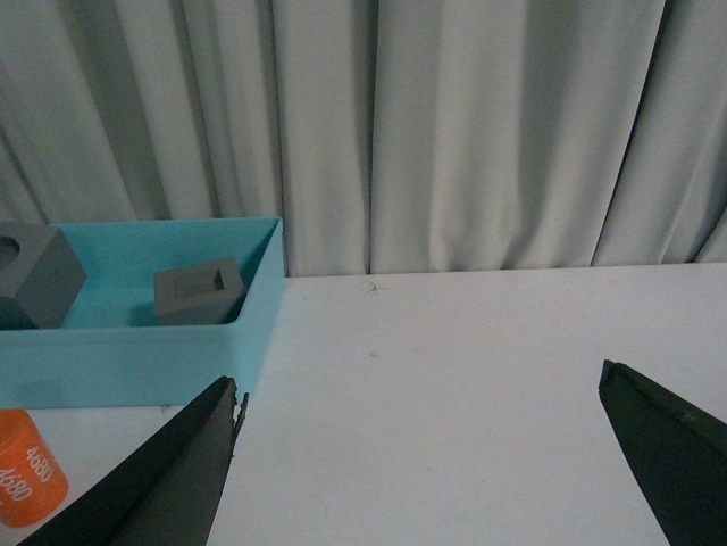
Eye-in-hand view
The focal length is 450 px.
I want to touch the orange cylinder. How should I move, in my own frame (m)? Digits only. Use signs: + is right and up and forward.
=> [-0.25, -0.23, 0.14]
